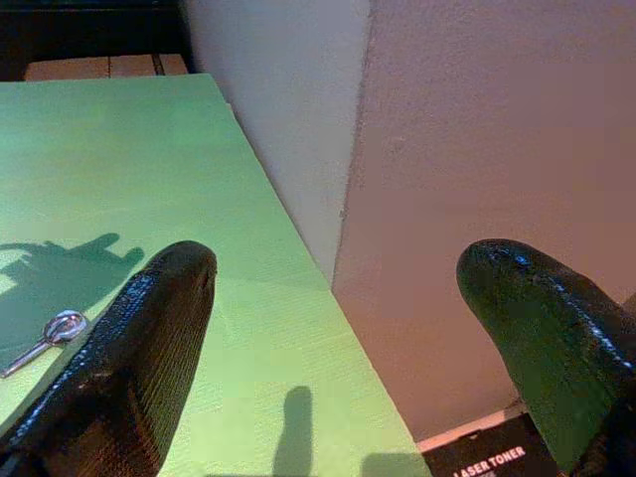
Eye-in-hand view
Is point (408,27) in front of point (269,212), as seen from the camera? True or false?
True

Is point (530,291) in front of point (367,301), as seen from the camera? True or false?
True

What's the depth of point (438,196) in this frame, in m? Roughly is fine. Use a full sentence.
In camera coordinates, point (438,196) has a depth of 0.26 m.

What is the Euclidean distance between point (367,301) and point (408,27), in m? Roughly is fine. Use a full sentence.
Between point (367,301) and point (408,27), the distance is 0.20 m.

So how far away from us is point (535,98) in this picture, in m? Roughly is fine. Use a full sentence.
Point (535,98) has a depth from the camera of 0.23 m.

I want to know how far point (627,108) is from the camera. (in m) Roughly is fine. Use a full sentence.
Point (627,108) has a depth from the camera of 0.26 m.

